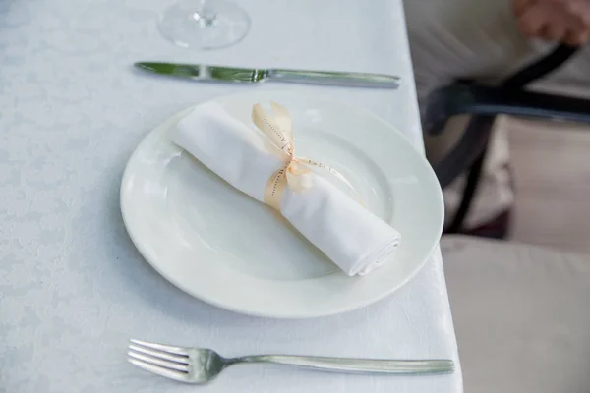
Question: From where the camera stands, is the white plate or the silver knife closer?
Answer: The white plate.

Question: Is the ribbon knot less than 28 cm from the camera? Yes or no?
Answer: No.

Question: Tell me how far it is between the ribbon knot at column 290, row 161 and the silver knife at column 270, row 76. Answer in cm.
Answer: 13.7 cm.

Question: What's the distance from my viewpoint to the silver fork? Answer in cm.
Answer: 56.7 cm.

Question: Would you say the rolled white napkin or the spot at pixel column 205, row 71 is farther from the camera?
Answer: The spot at pixel column 205, row 71.

